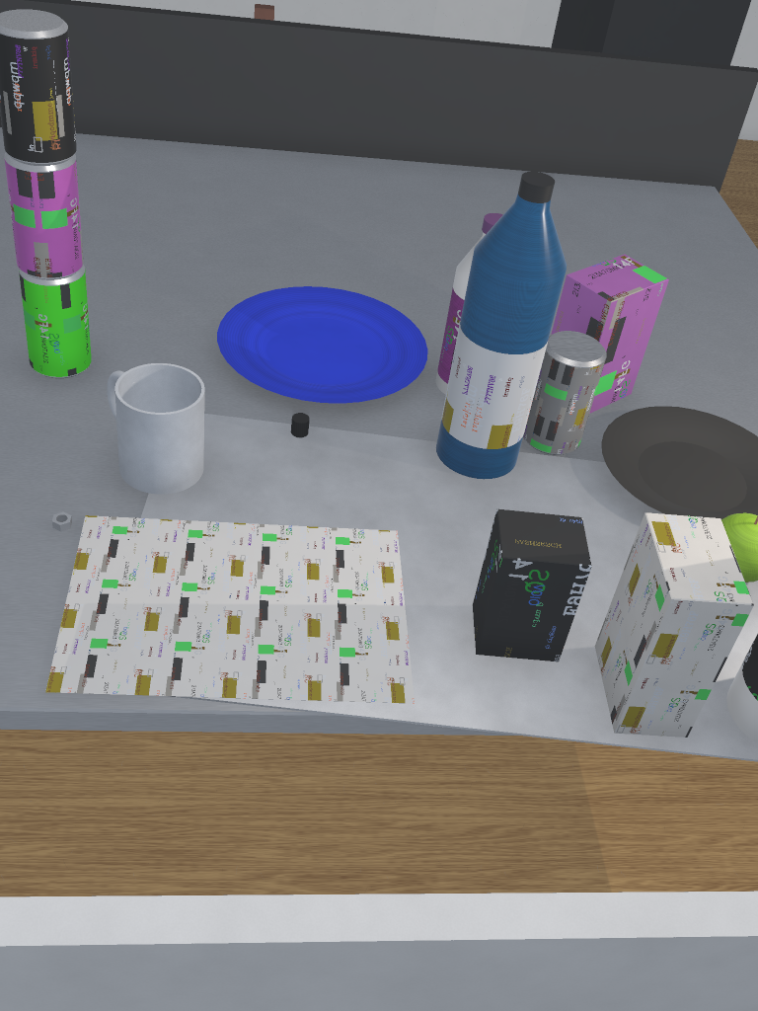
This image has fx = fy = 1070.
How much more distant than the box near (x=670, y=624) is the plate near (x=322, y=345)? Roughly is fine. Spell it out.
forty-seven centimetres
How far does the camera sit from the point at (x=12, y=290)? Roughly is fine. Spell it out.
one hundred twenty-nine centimetres
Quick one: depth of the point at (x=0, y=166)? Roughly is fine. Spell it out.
one hundred fifty-three centimetres
